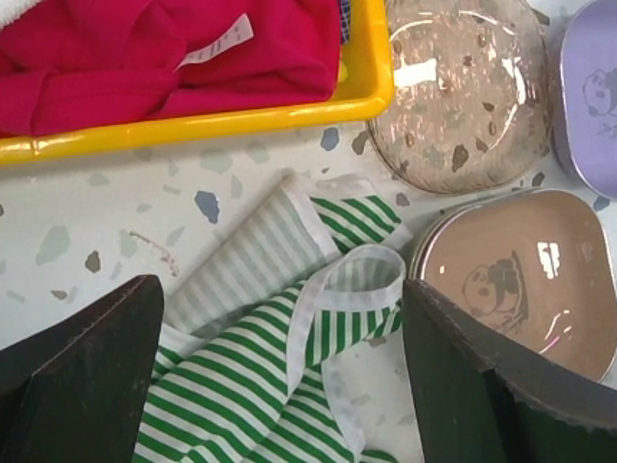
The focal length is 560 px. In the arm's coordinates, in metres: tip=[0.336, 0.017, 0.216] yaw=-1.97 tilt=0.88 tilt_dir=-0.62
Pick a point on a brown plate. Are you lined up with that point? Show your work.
Brown plate: pixel (525, 298)
Going straight down, the gripper lands at: (206, 237)
Error right in the picture ≈ 0.222 m
Error up in the picture ≈ -0.046 m
Picture right, in the arm's axes = (cos(yaw), sin(yaw)) = (cos(-1.97), sin(-1.97)) = (-0.389, -0.921)
Picture up, in the arm's axes = (-sin(yaw), cos(yaw)) = (0.921, -0.389)
Move = error right × picture right + error up × picture up = 0.222 × (-0.389, -0.921) + (-0.046) × (0.921, -0.389) = (-0.129, -0.187) m
Goal = tip + move = (0.336, 0.017) + (-0.129, -0.187) = (0.207, -0.170) m
Length of the move = √((-0.129)² + (-0.187)²) = 0.227 m
Lined up (within 0.02 m)? 0.227 ≥ 0.02, so no
